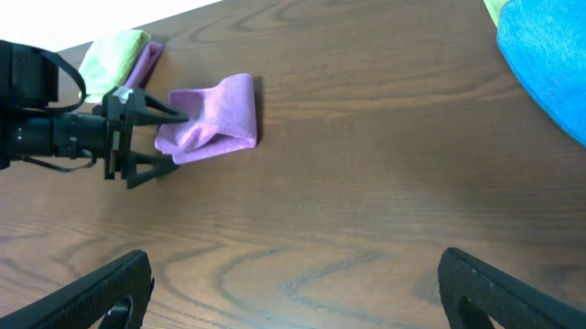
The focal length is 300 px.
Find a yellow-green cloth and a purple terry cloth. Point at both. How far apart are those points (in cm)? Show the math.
Yellow-green cloth: at (113, 54), depth ≈ 60.0 cm
Purple terry cloth: at (218, 132), depth ≈ 40.4 cm
Gap across the image ≈ 31.9 cm
Depth gap = 60.0 − 40.4 = 19.6 cm
Straight-line distance = √(gap across the image² + depth gap²) = √(31.9² + 19.6²) = 37.4 cm
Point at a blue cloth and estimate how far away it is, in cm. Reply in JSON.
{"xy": [542, 24], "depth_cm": 33.2}
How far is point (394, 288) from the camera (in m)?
0.290
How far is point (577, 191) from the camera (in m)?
0.270
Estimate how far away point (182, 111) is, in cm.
41.7
